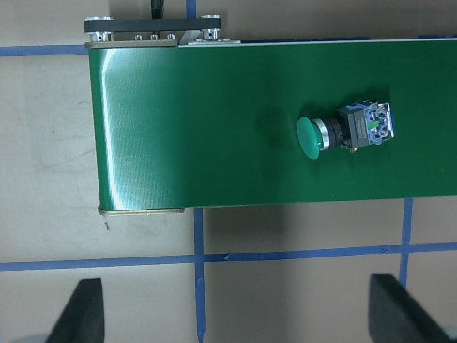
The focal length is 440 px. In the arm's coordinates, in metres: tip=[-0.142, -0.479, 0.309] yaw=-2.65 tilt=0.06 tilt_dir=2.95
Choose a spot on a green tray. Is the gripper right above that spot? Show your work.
Green tray: at (194, 122)
Where the gripper would land: (201, 152)
Error right in the picture ≈ -0.005 m
Error up in the picture ≈ 0.028 m
Picture right, in the arm's axes = (cos(yaw), sin(yaw)) = (cos(-2.65), sin(-2.65)) = (-0.882, -0.472)
Picture up, in the arm's axes = (-sin(yaw), cos(yaw)) = (0.472, -0.882)
Move = error right · picture right + error up · picture up = -0.005 · (-0.882, -0.472) + 0.028 · (0.472, -0.882) = (0.018, -0.022) m
Goal = tip + move = (-0.142, -0.479) + (0.018, -0.022) = (-0.124, -0.501) m
Distance to move = √(0.018² + (-0.022)²) = 0.028 m
Lined up (within 0.02 m)? 0.028 ≥ 0.02, so no
